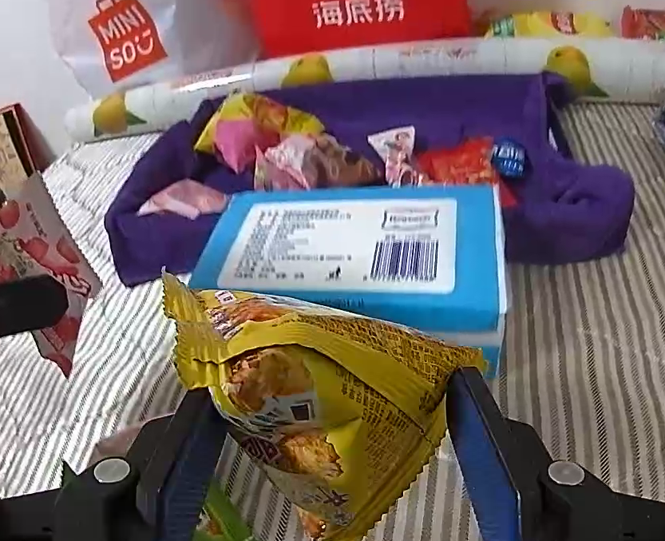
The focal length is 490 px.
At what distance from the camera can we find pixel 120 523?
69mm

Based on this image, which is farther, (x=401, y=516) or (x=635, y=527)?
(x=401, y=516)

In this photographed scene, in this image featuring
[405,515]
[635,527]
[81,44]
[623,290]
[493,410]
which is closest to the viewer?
[635,527]

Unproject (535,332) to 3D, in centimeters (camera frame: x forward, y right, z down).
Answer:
(24.8, 10.9, 3.4)

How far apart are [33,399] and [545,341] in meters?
0.317

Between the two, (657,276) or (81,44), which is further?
(81,44)

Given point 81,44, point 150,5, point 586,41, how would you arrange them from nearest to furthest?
point 586,41, point 150,5, point 81,44

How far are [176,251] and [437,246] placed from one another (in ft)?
0.626

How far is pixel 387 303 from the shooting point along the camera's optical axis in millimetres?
210

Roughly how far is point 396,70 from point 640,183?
239 millimetres

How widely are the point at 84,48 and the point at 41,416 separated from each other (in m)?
0.450

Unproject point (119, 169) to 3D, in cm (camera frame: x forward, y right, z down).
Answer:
(48.8, -23.0, -10.7)

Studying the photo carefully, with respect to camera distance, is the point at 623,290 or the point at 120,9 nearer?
the point at 623,290

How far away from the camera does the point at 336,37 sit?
47.4 cm

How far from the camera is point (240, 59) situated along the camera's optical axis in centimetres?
52.1

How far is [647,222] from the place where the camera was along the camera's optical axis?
28.9 cm

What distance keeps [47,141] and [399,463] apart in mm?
943

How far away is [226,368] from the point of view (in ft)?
0.330

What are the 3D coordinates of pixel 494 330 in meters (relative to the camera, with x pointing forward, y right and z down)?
(0.206, 0.071, 0.027)

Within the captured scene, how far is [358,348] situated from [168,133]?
0.373 meters

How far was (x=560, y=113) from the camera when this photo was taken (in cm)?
40.5

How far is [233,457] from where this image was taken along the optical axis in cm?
22.9

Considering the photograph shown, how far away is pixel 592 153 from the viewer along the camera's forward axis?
35.6 centimetres
